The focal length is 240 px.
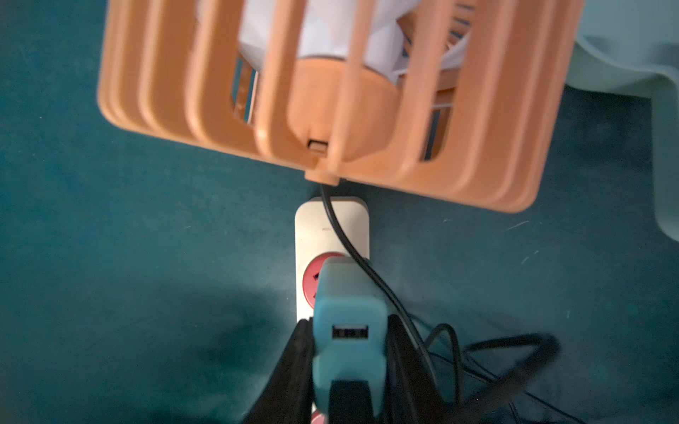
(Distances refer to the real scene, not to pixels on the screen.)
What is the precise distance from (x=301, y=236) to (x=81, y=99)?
19.9 centimetres

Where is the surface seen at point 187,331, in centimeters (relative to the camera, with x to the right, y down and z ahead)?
(-11.5, 9.0, 18.2)

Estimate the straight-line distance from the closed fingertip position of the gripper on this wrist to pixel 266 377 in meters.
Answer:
0.12

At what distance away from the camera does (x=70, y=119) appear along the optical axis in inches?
7.18

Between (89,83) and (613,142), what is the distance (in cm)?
37.5

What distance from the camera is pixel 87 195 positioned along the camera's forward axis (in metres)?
0.18

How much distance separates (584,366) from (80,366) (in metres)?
0.38

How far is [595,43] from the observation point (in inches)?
6.01

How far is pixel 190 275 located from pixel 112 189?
8.7 cm

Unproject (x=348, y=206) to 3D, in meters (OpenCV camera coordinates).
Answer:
(0.007, 0.000, 0.148)

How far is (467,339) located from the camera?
0.552ft

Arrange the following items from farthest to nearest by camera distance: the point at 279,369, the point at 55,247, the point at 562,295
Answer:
the point at 55,247 → the point at 562,295 → the point at 279,369

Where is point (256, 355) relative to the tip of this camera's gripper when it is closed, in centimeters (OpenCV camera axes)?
(-6.6, 5.4, 8.5)

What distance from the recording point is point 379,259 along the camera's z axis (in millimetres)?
170

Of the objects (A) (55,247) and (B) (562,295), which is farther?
(A) (55,247)

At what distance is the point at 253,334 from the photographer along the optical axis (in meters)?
0.18

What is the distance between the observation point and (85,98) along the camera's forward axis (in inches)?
7.12

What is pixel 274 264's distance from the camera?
175 mm

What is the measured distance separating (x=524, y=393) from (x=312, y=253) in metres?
0.17

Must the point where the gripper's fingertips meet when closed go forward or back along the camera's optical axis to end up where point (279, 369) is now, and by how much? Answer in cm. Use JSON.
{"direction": "back", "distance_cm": 2.6}

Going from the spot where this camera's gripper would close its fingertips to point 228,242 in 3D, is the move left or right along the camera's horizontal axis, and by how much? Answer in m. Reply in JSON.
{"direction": "left", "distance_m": 0.086}

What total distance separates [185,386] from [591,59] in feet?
1.09

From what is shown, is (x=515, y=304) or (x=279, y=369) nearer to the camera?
(x=279, y=369)

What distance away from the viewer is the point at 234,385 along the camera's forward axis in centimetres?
18.1

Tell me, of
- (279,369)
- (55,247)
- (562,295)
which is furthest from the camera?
(55,247)

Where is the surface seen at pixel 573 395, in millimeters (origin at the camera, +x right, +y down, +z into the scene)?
(164, 123, 165)
